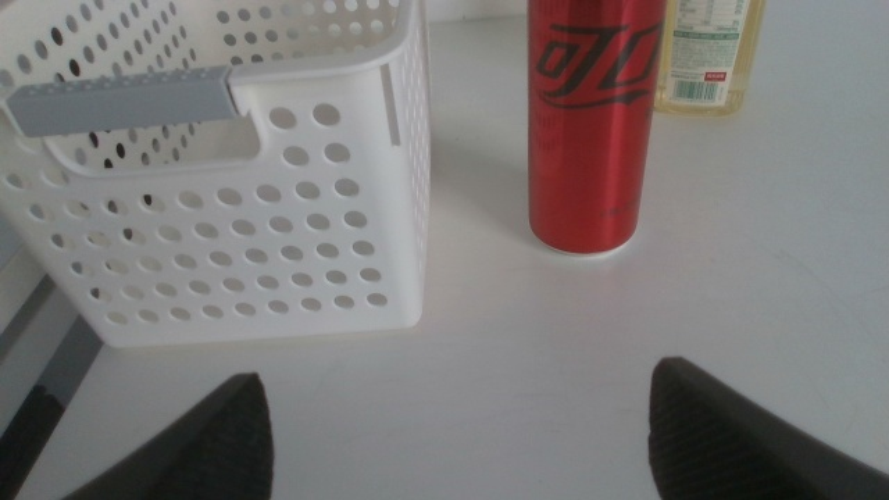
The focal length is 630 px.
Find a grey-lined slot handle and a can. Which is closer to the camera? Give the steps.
Grey-lined slot handle: at (125, 104), depth ~ 20.8 cm
Can: at (591, 118), depth ~ 26.7 cm
Depths: 20.8 < 26.7
Answer: grey-lined slot handle
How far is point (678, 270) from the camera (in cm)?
31.3
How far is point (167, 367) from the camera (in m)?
0.30
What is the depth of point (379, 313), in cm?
28.7
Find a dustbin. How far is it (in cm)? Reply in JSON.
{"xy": [250, 209], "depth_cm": 24.6}
